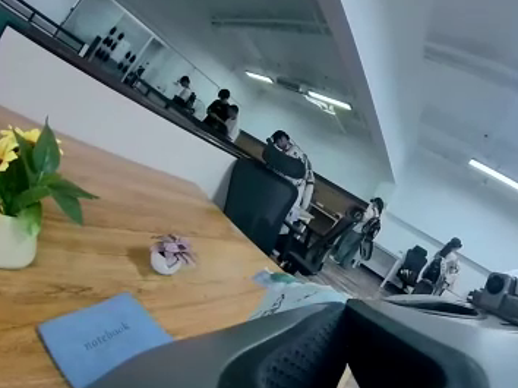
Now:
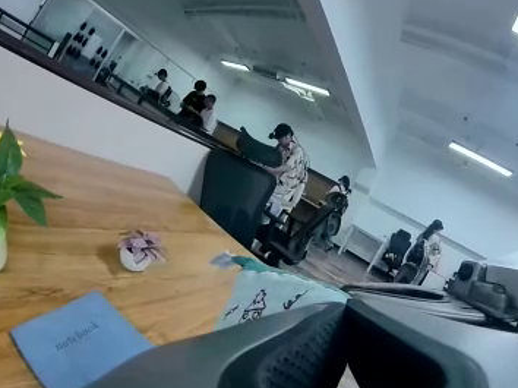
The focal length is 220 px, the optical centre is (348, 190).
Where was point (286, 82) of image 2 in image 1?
[308, 95]
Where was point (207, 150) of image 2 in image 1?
[233, 158]
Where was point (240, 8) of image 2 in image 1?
[266, 21]
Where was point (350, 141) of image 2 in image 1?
[369, 155]
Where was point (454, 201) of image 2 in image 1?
[472, 219]
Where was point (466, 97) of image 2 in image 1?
[486, 114]
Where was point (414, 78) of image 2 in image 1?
[435, 94]
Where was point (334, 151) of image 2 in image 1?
[353, 165]
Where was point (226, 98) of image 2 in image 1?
[249, 109]
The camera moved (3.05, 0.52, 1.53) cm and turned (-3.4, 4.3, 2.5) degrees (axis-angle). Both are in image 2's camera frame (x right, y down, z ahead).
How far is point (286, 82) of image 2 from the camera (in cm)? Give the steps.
In image 1: (308, 95)
Lens distortion: too large to triangulate
Estimated depth ≈ 459.0 cm
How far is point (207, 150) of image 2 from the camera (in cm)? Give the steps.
In image 1: (233, 158)
Lens distortion: too large to triangulate
Estimated depth ≈ 100.6 cm
